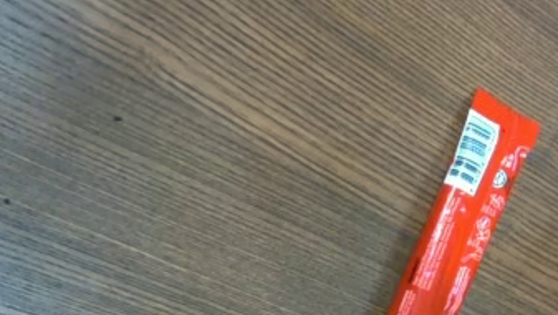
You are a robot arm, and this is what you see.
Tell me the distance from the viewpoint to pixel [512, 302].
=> Approx. 23.0 centimeters
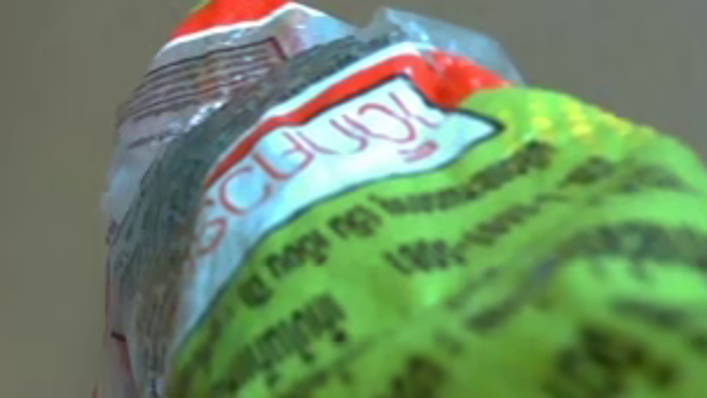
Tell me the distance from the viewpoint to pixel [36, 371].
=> Approx. 25.1 centimeters
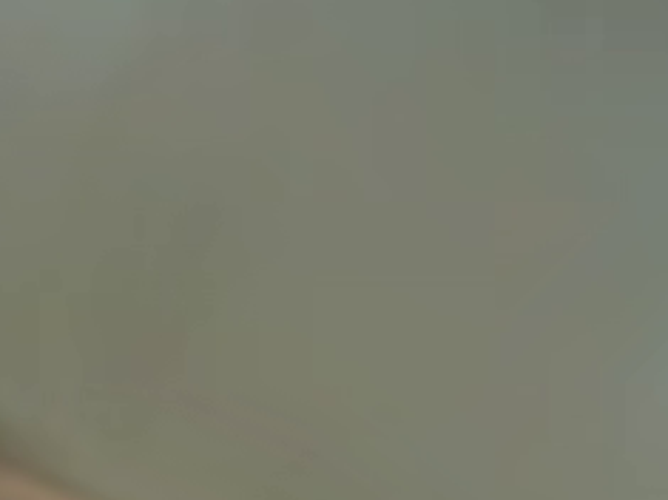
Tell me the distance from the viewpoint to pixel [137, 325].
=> Approx. 77.2 centimeters
